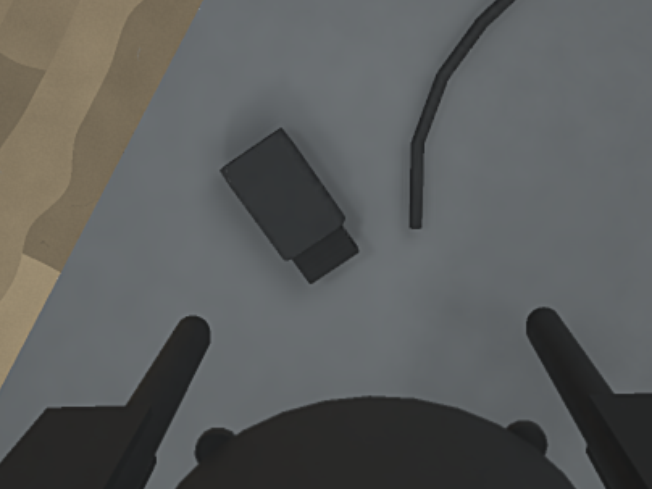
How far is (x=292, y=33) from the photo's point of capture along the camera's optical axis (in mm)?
241

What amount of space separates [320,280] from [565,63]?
114 mm

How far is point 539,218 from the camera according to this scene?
0.258m

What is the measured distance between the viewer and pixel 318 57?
243 millimetres

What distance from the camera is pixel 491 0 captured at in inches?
9.37

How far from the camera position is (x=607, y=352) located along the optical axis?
0.272 meters

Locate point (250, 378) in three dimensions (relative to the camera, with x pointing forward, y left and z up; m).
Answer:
(0.274, 0.027, -0.049)

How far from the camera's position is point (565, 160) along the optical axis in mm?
253

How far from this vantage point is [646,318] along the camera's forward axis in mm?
269

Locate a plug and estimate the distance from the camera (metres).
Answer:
(291,205), 0.246 metres

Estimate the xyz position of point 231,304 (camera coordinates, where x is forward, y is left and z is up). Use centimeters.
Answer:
(26.6, 3.4, -2.1)

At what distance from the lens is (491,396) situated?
0.277 meters

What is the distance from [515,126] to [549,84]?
0.018 metres
